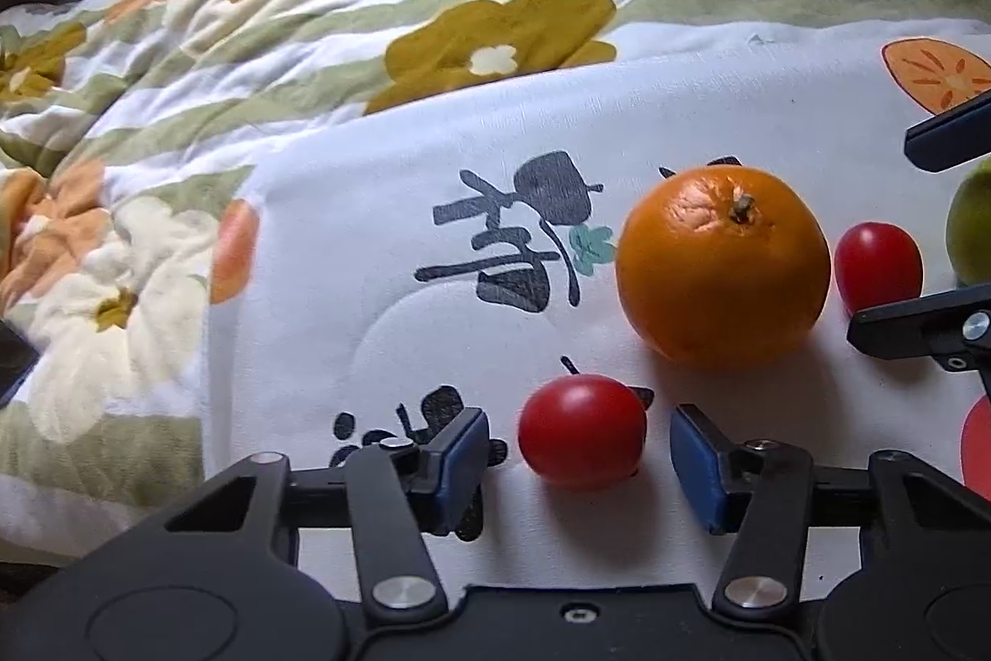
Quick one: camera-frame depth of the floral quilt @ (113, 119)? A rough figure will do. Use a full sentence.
The floral quilt appears at a camera distance of 60 cm.
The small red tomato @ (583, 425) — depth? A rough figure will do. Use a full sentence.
From where the picture was taken, the small red tomato @ (583, 425) is about 15 cm away.
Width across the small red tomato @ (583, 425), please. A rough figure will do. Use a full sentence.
For the small red tomato @ (583, 425), the width is 3 cm.
